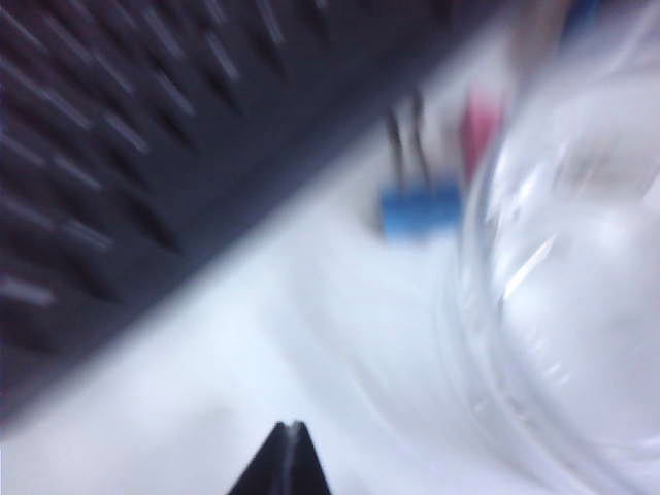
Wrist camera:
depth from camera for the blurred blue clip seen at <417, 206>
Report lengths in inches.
6.0 inches

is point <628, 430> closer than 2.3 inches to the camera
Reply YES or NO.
NO

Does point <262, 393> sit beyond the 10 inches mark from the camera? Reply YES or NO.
NO

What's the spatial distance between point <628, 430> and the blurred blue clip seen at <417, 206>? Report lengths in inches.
3.5 inches

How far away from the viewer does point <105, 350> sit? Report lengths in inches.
5.8 inches

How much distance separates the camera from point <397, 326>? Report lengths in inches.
5.9 inches

